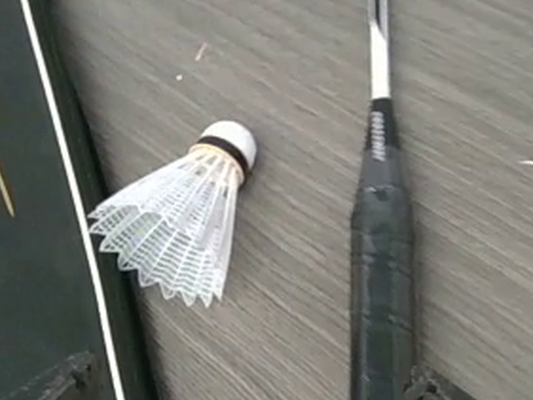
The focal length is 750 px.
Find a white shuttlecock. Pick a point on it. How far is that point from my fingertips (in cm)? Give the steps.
Where the fingertips would meet: pixel (246, 379), depth ~ 14.9 cm
White shuttlecock: pixel (167, 224), depth ~ 30.9 cm
Forward = object depth - fingertip depth = 30.9 - 14.9 = 16.0 cm
Right of the fingertips ~ -3.6 cm
Down from the fingertips ~ -4.5 cm
Total distance = sqrt(forward**2 + right**2 + down**2) = sqrt(16.0**2 + (-3.6)**2 + (-4.5)**2) = 17.0 cm
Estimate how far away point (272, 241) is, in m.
0.324
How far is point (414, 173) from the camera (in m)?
0.312
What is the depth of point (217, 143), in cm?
32.1
